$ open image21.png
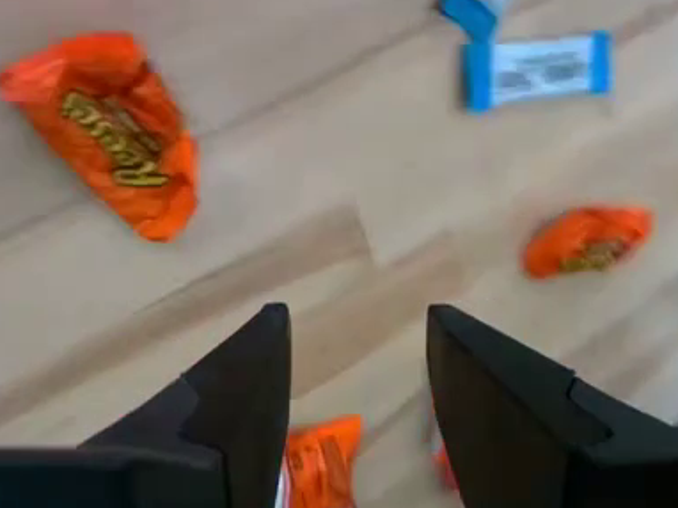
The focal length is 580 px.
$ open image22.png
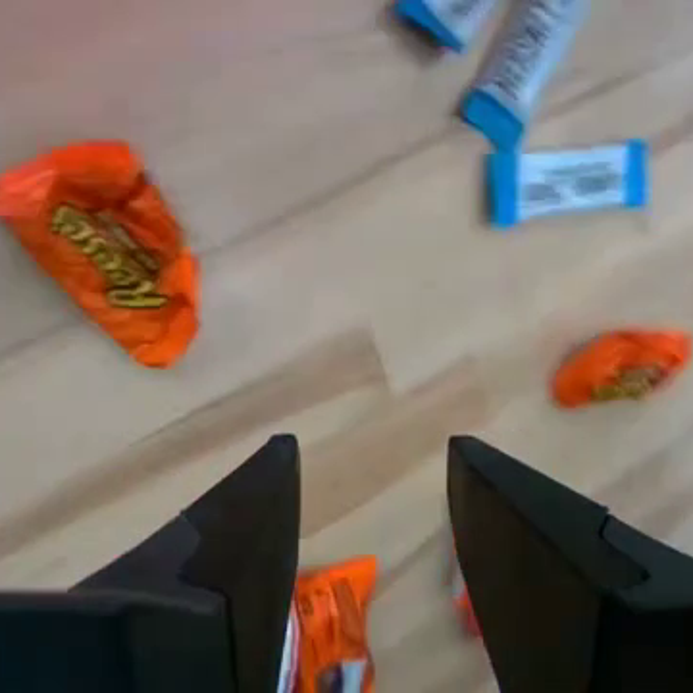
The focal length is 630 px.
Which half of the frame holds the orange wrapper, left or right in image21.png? left
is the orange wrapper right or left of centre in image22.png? left
